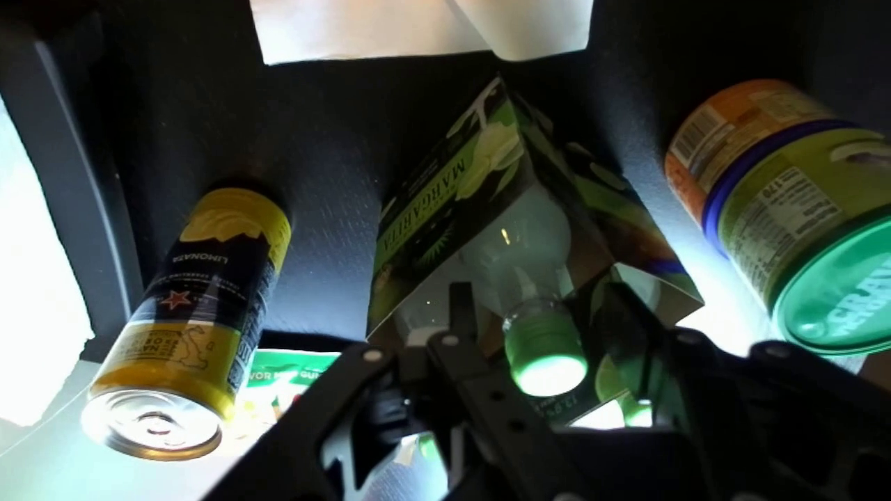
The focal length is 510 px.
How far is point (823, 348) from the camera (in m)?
0.232
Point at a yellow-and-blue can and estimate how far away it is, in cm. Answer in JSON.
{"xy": [202, 300], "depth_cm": 23.2}
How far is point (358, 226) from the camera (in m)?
0.327
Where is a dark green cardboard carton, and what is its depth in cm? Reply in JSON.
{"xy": [431, 216], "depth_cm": 23.2}
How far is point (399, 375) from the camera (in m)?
0.120
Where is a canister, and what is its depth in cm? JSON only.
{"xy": [773, 202], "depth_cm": 22.3}
